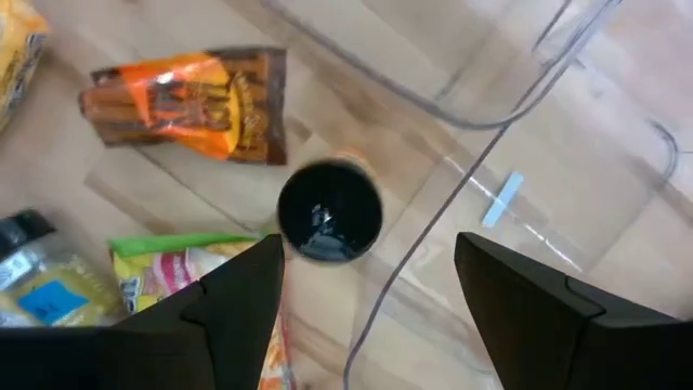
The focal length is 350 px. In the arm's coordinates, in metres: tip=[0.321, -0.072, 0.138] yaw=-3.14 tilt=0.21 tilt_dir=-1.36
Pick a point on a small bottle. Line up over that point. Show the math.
Small bottle: at (61, 294)
Where the gripper would land: (374, 227)
Offset right in the picture ≈ -0.197 m
Offset up in the picture ≈ -0.064 m
Picture right, in the arm's axes = (cos(yaw), sin(yaw)) = (cos(-3.14), sin(-3.14)) = (-1.000, -0.002)
Picture up, in the arm's axes = (-sin(yaw), cos(yaw)) = (0.002, -1.000)
Move = offset right × picture right + offset up × picture up = -0.197 × (-1.000, -0.002) + (-0.064) × (0.002, -1.000) = (0.197, 0.064) m
New position = tip + move = (0.321, -0.072) + (0.197, 0.064) = (0.518, -0.008) m
Length of the move = √(0.197² + 0.064²) = 0.207 m
Already lined up (within 0.02 m)? 0.207 ≥ 0.02, so no
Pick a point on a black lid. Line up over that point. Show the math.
Black lid: at (25, 226)
Where the gripper would land: (374, 227)
Offset right in the picture ≈ -0.226 m
Offset up in the picture ≈ -0.023 m
Picture right, in the arm's axes = (cos(yaw), sin(yaw)) = (cos(-3.14), sin(-3.14)) = (-1.000, -0.002)
Picture up, in the arm's axes = (-sin(yaw), cos(yaw)) = (0.002, -1.000)
Move = offset right × picture right + offset up × picture up = -0.226 × (-1.000, -0.002) + (-0.023) × (0.002, -1.000) = (0.226, 0.023) m
New position = tip + move = (0.321, -0.072) + (0.226, 0.023) = (0.547, -0.049) m
Length of the move = √(0.226² + 0.023²) = 0.227 m
Already lined up (within 0.02 m)? 0.227 ≥ 0.02, so no
